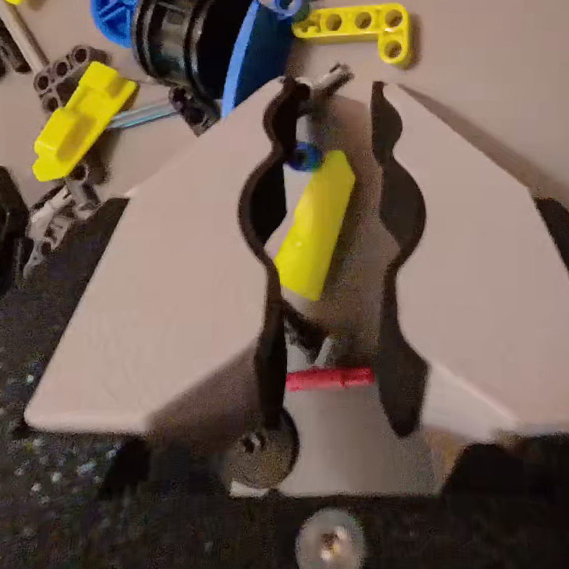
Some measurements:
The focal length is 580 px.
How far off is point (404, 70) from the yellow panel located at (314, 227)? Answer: 0.048 meters
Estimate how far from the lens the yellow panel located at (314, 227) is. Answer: 0.149 meters
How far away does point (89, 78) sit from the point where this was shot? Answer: 0.169 meters
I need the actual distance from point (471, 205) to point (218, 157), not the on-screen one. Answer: 0.046 meters
